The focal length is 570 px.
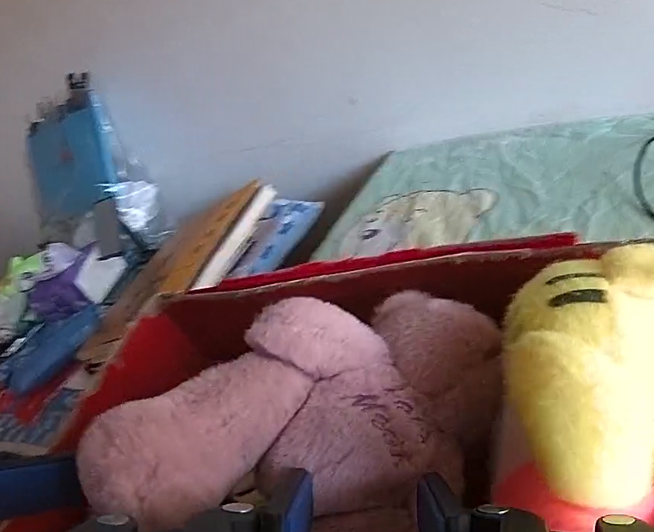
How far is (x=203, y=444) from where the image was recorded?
144 millimetres

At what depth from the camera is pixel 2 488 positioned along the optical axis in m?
0.142

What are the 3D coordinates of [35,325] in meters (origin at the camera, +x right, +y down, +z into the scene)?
(-0.476, 0.084, 0.844)

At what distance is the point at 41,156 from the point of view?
928 mm

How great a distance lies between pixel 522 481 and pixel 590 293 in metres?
0.060

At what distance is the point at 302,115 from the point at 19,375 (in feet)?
1.655

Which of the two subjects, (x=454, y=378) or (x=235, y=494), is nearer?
(x=235, y=494)

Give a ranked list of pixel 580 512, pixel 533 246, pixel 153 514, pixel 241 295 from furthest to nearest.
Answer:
pixel 241 295 > pixel 533 246 > pixel 153 514 > pixel 580 512

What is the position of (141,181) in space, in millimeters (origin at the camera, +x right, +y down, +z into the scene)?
(-295, -139, 873)

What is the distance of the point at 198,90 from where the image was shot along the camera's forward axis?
0.771 meters

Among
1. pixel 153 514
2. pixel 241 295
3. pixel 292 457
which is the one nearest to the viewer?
pixel 153 514

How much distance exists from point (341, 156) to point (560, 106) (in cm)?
29.2

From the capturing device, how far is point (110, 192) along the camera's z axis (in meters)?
0.833

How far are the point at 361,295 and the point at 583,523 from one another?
16.5 cm

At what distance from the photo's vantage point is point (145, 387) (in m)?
0.312

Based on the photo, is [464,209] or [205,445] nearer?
[205,445]

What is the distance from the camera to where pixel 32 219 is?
1182 millimetres

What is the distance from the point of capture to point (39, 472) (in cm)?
14.6

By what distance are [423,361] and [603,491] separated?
7.4cm

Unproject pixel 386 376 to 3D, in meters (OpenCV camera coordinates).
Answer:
(0.017, 0.033, 0.167)

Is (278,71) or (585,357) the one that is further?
(278,71)

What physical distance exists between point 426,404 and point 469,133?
1.763 ft

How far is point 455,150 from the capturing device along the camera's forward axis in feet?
2.070
